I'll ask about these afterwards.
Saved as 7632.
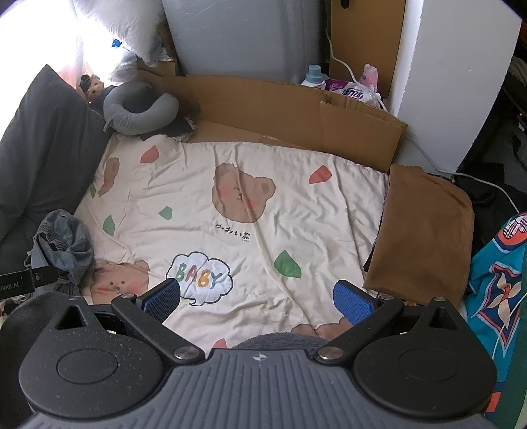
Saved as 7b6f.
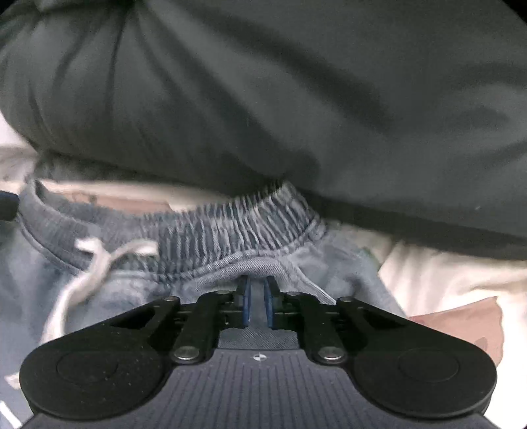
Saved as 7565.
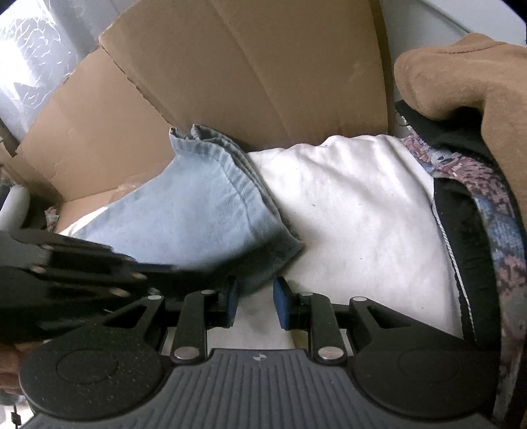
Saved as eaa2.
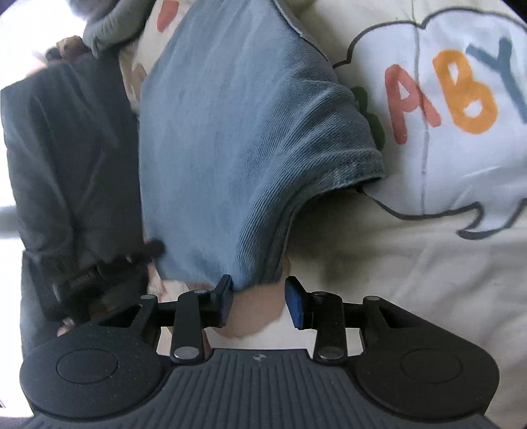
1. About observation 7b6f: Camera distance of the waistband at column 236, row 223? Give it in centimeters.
15.6 centimeters.
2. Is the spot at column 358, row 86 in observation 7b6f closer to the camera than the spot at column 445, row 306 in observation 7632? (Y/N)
N.
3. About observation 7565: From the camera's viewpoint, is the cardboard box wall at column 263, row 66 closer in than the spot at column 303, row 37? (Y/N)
N.
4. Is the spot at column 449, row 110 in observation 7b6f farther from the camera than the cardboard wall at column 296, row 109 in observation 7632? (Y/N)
N.
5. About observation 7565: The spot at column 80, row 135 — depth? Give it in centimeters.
30.9 centimeters.
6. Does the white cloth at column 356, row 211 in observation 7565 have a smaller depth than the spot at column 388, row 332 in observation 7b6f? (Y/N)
N.
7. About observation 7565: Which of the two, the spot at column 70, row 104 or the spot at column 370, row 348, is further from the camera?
The spot at column 70, row 104.
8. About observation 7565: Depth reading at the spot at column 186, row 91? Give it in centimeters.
21.7 centimeters.
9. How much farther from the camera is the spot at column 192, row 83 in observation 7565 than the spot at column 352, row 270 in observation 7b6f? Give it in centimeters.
6.3 centimeters.
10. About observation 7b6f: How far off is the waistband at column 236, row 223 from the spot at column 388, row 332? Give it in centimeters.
11.3 centimeters.
